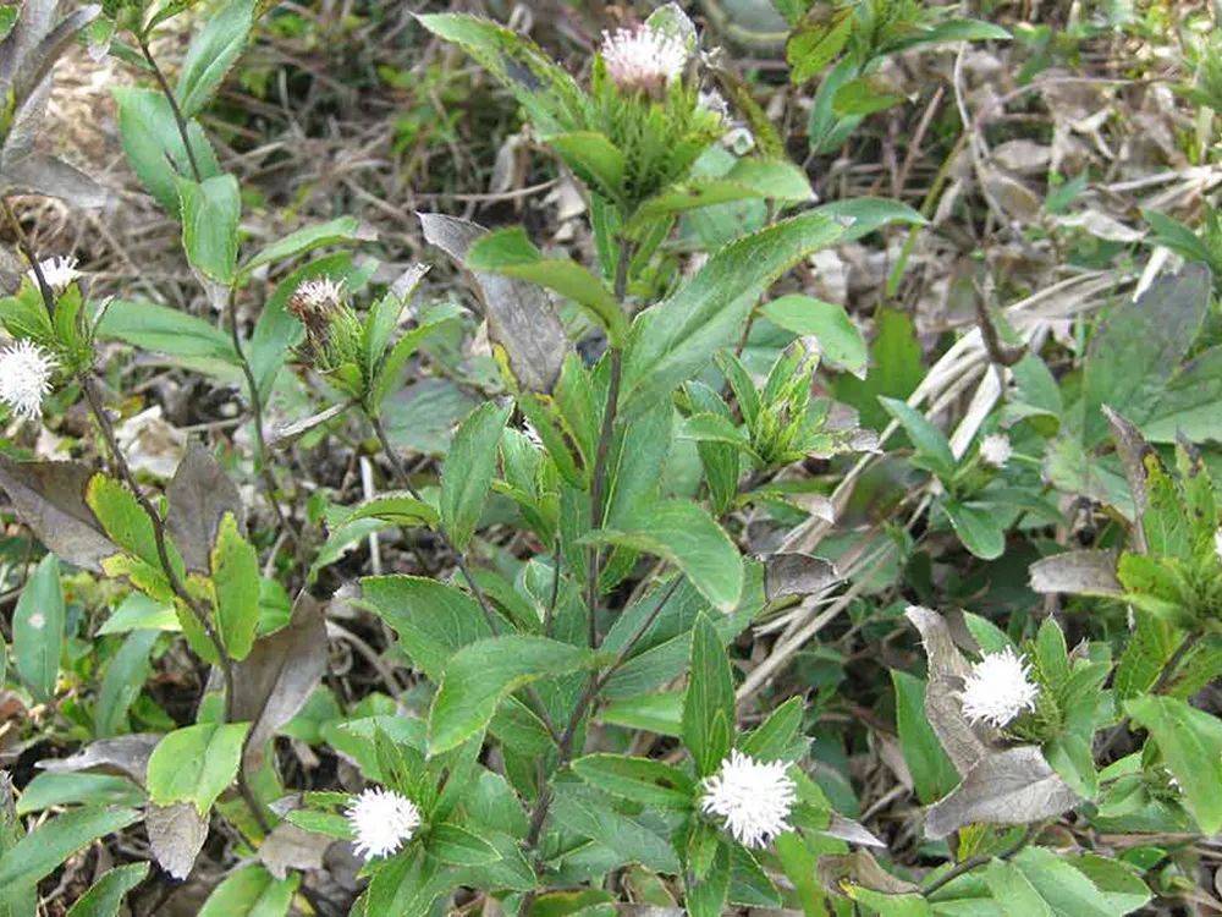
The white ray floret located at column 750, row 799 sits 15 in from the camera.
The leaf with brown spot located at column 279, row 676 sits 19 in from the camera.
The green leaf located at column 714, row 308 sits 14 in from the camera.
Point column 471, row 666 sits 15 in from the camera.
